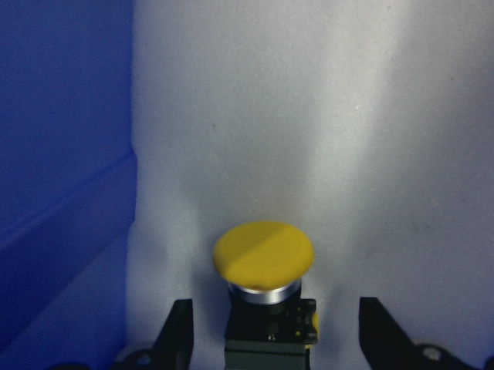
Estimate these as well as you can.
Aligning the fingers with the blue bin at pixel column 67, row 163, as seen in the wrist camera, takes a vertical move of seven centimetres up.
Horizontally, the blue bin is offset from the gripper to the left.
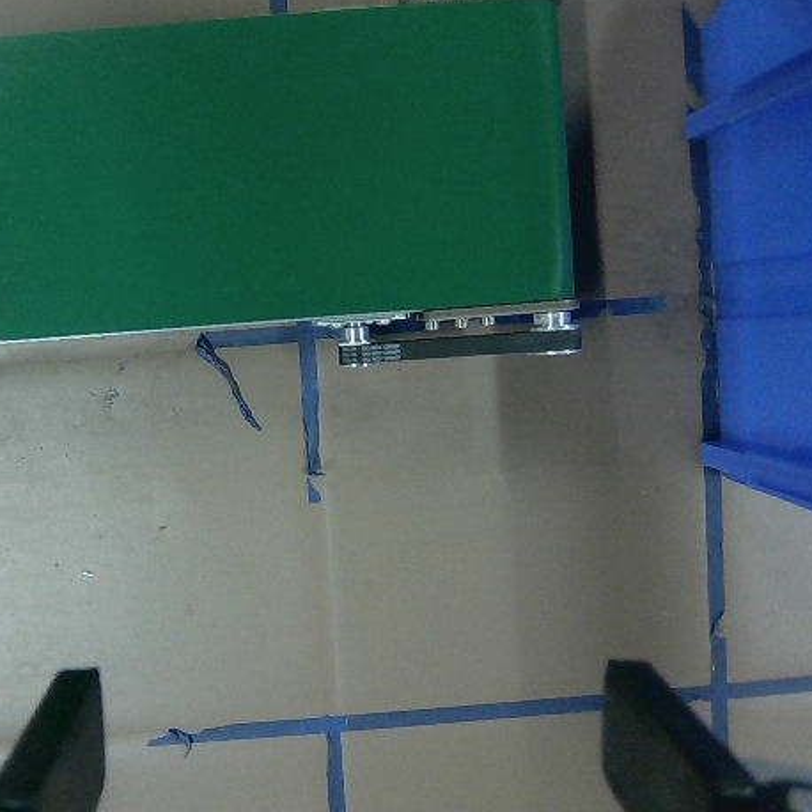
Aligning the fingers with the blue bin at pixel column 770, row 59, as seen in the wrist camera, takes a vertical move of nineteen centimetres up.
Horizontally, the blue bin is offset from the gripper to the right.
